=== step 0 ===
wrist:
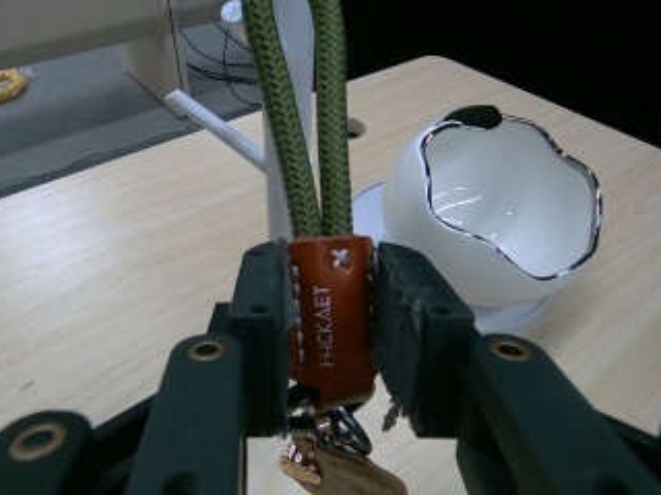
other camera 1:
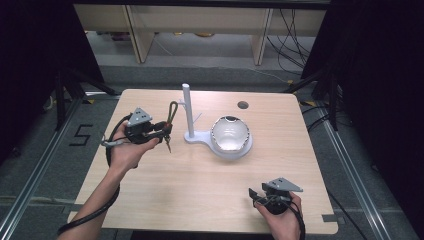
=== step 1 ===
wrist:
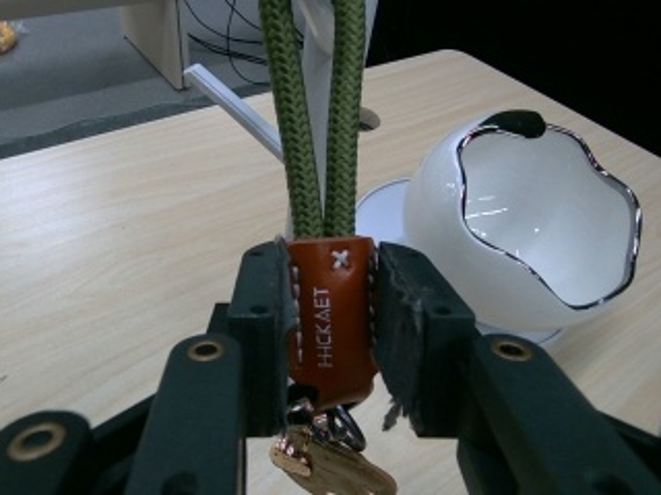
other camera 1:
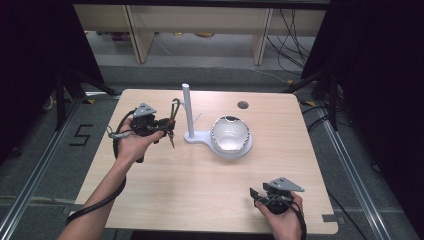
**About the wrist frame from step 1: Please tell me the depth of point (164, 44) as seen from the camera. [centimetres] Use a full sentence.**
Looking through the camera, point (164, 44) is about 162.3 cm away.

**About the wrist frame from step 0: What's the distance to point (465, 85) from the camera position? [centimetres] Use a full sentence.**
The estimated depth of point (465, 85) from the camera is 59.8 cm.

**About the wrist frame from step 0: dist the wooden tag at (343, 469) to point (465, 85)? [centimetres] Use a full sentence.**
The segment joining the wooden tag at (343, 469) and point (465, 85) has a length of 58.9 cm.

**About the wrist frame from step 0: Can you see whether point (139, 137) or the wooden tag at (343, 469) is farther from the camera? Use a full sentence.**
When point (139, 137) and the wooden tag at (343, 469) are compared by camera distance, the farther is point (139, 137).

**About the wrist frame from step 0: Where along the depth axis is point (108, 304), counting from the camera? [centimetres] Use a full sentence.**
The distance from the camera to point (108, 304) is 31.0 cm.

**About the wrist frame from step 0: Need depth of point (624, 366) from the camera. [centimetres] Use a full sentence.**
The picture puts point (624, 366) at a depth of 31.0 cm.

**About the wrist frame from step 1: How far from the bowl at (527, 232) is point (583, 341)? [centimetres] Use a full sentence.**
The segment joining point (583, 341) and the bowl at (527, 232) has a length of 8.3 cm.

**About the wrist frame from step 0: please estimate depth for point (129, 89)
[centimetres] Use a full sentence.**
Relative to the camera, point (129, 89) sits at a depth of 187.7 cm.

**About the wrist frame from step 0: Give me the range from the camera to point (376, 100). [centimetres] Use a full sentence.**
The z-distance from the camera to point (376, 100) is 55.6 cm.

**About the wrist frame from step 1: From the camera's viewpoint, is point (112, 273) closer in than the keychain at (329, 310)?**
nope

